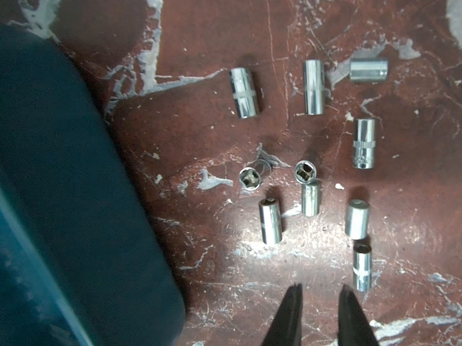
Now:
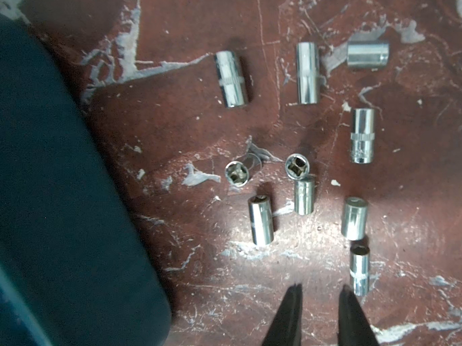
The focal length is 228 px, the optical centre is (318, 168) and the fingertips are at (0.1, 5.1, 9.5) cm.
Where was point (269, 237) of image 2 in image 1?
[278, 237]
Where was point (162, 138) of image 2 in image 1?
[179, 146]
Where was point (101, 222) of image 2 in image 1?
[124, 224]
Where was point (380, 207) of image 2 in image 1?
[381, 209]
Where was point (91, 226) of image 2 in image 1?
[116, 227]
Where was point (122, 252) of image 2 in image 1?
[140, 252]
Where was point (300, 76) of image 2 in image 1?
[307, 90]
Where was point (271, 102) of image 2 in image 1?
[280, 113]
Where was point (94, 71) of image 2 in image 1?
[117, 85]
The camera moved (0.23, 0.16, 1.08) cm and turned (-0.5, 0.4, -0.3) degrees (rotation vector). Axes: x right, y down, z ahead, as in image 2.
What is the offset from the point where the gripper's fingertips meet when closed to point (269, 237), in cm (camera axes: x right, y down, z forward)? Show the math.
Same point in image 1: (278, 237)
Lens distortion: small
Without the rotation = (278, 237) rotated by (0.5, -0.4, 0.3) degrees = (276, 235)
Shift in x = 276 - 269 = 7 px, too small to triangulate
Depth by eye ≈ 13.7 cm
Right of the camera ≈ -2.9 cm
Down from the camera ≈ 3.9 cm
From the fingertips = (right, down, depth) - fingertips = (-2.9, 3.9, 13.7) - (0.1, 5.1, 9.5) = (-3.0, -1.2, 4.2) cm
Between the fingers? no
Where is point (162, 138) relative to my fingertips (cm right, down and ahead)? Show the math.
Same point in image 1: (179, 146)
Lens distortion: small
Without the rotation = (179, 146) rotated by (0.5, -0.4, 0.3) degrees = (177, 143)
Shift in x = 177 - 162 = 15 px
Pixels from centre = 177 - 318 = -141 px
Depth = (focal length * move right - pixels from centre * move ahead) / shift = (228 * 0.23 - (-141) * 1.08) / 15 = (52.44 - (-152.28)) / 15 = 204.72 / 15 = 13.6 cm
Right of the camera ≈ -9.3 cm
Down from the camera ≈ -1.6 cm
From the fingertips = (right, down, depth) - fingertips = (-9.3, -1.6, 13.6) - (0.1, 5.1, 9.5) = (-9.4, -6.7, 4.1) cm
Between the fingers? no
